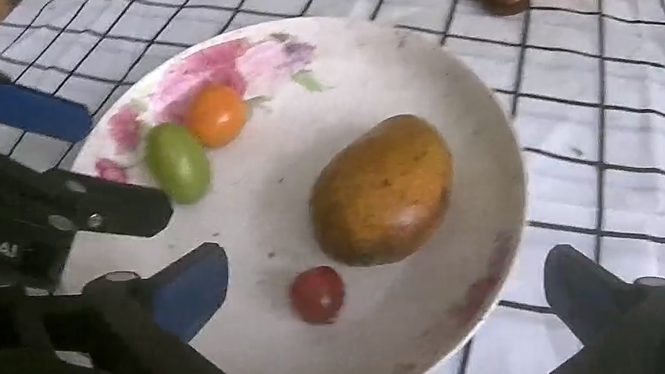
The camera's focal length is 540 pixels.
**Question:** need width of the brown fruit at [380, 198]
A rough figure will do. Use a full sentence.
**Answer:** The width of the brown fruit at [380, 198] is 6 cm.

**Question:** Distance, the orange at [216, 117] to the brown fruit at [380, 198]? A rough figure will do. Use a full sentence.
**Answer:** distance from the orange at [216, 117] to the brown fruit at [380, 198] is roughly 10 cm

